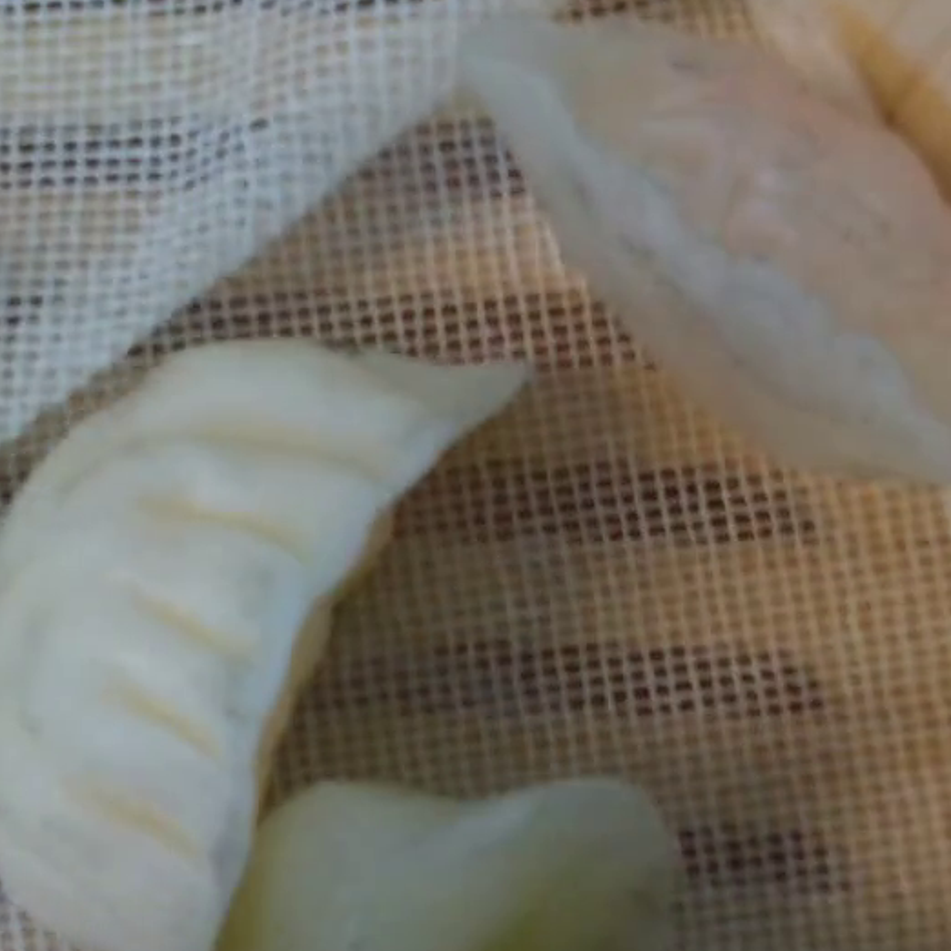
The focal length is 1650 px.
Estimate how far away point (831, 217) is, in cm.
11.2
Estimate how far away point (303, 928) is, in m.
0.101
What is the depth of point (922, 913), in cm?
13.1
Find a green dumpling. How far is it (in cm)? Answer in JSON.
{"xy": [396, 935], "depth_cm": 10.1}
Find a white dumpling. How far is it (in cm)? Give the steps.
Location: (159, 625)
Endpoints: (22, 907), (318, 344)
Size in the image = √((318 - 22)² + (907 - 344)²) = 636 px
True size ≈ 4.3 cm
Distance = focal length × true size / size in the image = 1650 × 4.3 / 636 = 11.2 cm
